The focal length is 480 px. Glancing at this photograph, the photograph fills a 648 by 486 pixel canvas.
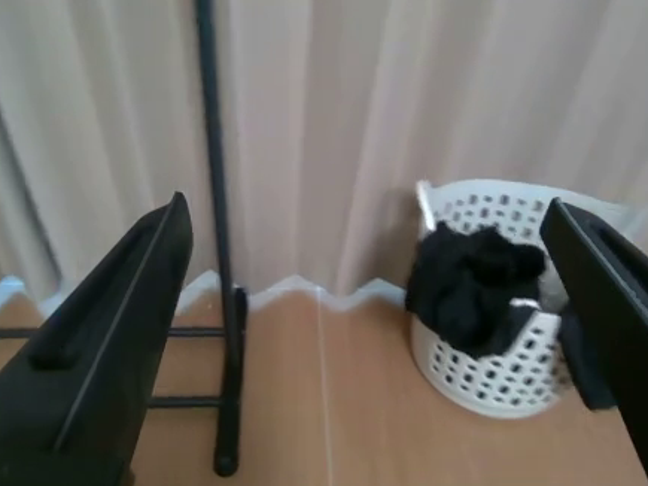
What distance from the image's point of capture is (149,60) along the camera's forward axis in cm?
78.6

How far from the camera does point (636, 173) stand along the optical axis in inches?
38.15

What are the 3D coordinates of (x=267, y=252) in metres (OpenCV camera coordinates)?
(-0.121, 0.021, 1.075)

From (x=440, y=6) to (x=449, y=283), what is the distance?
0.443 metres

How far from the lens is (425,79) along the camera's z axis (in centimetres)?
86.0

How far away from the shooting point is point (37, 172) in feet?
2.827

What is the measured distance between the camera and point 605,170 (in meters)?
0.977

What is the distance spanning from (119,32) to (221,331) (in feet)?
1.951

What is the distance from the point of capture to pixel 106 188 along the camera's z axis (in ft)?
3.140

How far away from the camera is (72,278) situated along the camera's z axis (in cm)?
102.9

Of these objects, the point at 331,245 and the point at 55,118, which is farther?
the point at 331,245

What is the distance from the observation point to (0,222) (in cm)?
95.1

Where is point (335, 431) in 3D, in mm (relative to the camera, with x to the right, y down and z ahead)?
(24, 352, 913)

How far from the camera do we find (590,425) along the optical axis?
957 mm

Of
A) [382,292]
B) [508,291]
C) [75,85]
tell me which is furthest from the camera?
[382,292]

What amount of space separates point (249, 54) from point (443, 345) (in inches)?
23.50

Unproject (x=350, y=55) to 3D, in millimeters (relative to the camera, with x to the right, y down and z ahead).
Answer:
(46, -310, 805)

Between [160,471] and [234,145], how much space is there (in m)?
0.574

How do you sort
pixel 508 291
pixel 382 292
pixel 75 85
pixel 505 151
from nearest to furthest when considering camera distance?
pixel 508 291 < pixel 75 85 < pixel 505 151 < pixel 382 292

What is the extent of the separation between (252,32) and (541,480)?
91.0 cm

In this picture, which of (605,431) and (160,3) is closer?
(160,3)

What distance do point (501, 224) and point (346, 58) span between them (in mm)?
510

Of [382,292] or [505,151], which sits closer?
[505,151]
